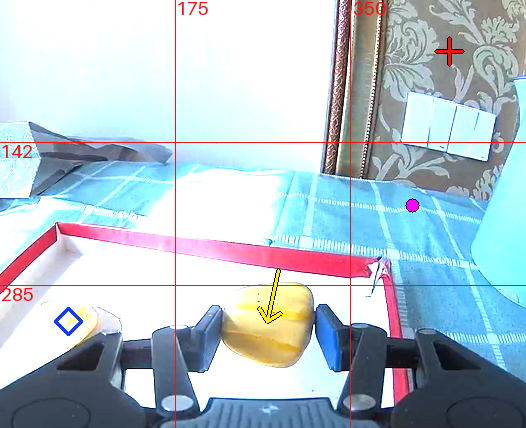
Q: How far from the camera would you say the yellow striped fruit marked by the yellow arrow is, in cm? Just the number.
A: 12.1
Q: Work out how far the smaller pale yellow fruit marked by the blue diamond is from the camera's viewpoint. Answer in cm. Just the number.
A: 17.1
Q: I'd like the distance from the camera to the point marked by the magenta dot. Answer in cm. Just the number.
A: 38.4
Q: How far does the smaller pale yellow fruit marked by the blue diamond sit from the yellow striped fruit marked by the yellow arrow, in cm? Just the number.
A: 14.6
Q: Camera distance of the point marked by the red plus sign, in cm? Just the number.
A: 38.9
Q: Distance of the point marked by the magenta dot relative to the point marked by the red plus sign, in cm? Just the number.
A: 27.8
